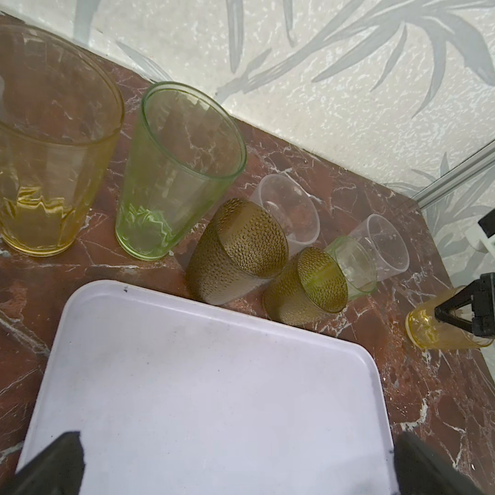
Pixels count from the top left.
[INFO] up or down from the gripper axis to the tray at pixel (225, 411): down
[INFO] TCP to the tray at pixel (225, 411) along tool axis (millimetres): 145
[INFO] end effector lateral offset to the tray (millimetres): left: 14
